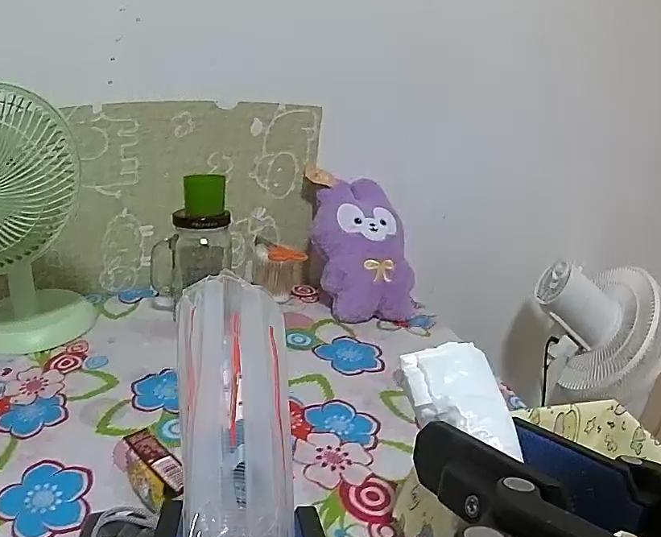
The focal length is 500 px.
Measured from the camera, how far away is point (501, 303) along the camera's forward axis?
937 millimetres

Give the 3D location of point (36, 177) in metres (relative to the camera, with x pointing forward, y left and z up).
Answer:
(0.422, 0.278, 0.104)

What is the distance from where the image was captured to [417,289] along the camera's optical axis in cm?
86.2

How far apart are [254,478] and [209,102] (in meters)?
0.646

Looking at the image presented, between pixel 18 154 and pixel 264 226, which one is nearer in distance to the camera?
pixel 18 154

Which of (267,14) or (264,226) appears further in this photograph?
(264,226)

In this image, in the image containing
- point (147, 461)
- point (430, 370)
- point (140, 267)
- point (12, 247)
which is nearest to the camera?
point (430, 370)

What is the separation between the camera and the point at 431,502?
0.276 metres

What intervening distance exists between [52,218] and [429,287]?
0.622 meters

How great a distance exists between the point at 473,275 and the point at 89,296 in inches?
25.71

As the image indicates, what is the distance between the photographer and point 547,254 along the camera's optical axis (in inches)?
36.77

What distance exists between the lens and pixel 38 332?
1.676 feet

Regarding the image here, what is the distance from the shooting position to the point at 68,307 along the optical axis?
0.572 m

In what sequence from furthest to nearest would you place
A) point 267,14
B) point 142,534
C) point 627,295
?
point 627,295, point 267,14, point 142,534

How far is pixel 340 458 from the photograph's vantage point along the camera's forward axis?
15.51 inches

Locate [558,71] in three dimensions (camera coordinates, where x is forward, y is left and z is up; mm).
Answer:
(815, -435, 389)

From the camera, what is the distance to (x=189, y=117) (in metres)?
0.658

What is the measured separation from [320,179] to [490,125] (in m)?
0.329

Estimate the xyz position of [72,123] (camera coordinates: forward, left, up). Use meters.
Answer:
(0.603, 0.338, 0.219)

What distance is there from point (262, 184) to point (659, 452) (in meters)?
0.603

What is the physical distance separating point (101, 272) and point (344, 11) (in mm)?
536

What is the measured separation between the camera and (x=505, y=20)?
755 mm

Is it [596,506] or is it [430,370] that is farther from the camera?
[430,370]
